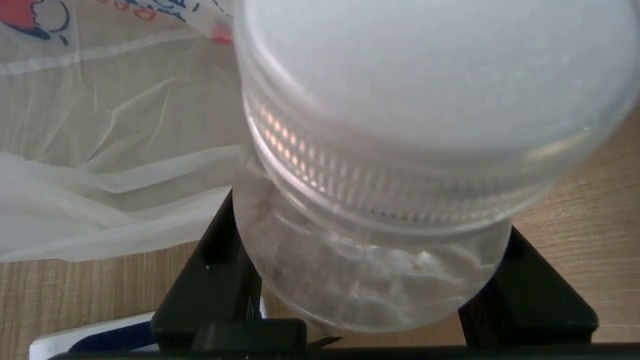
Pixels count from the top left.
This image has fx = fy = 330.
Input: Point to the bag.
Output: <110, 119>
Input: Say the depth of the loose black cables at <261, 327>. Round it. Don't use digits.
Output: Not visible.
